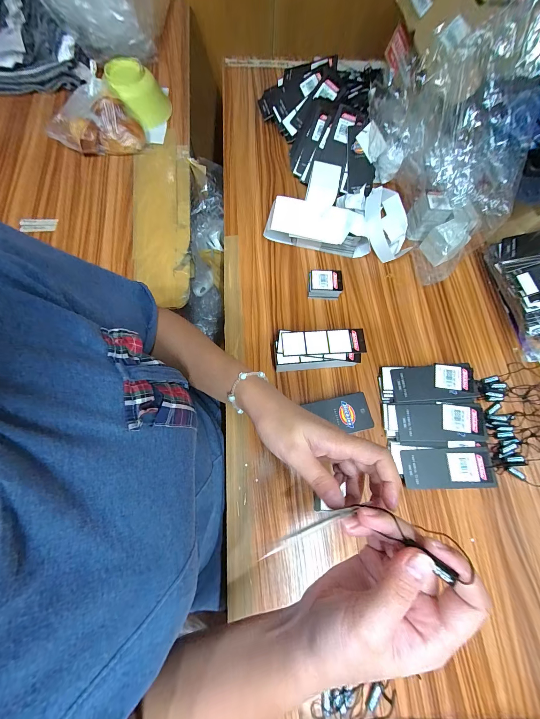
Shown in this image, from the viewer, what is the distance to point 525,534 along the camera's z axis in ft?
1.154

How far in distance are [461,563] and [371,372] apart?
11.09 inches

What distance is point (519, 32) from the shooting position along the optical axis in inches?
12.06

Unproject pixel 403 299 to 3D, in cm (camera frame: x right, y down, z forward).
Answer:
(22.7, -10.2, 45.7)

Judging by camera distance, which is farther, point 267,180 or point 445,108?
point 267,180

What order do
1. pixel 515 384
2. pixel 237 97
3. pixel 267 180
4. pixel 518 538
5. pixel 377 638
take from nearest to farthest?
1. pixel 377 638
2. pixel 518 538
3. pixel 515 384
4. pixel 267 180
5. pixel 237 97

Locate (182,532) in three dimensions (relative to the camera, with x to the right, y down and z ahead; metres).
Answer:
(-0.072, 0.143, 0.222)

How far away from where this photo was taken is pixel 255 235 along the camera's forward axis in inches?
19.47

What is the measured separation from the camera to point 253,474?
36.4cm

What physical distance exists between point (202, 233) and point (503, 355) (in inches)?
22.85

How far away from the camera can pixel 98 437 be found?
0.180m

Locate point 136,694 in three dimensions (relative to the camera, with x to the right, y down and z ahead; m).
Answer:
(-0.081, 0.205, 0.164)

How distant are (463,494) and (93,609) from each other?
423mm

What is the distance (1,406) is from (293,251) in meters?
0.447

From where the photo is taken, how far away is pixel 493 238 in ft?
1.498

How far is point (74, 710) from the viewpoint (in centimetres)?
13.6

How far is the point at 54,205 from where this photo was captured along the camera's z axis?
0.495 m

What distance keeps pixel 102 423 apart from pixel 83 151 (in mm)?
605

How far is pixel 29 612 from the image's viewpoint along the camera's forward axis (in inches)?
5.28

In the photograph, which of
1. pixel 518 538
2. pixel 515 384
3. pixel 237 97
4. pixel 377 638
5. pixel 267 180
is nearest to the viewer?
pixel 377 638

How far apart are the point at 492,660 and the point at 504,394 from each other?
320mm

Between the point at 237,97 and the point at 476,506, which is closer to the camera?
the point at 476,506

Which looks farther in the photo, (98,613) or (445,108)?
(445,108)
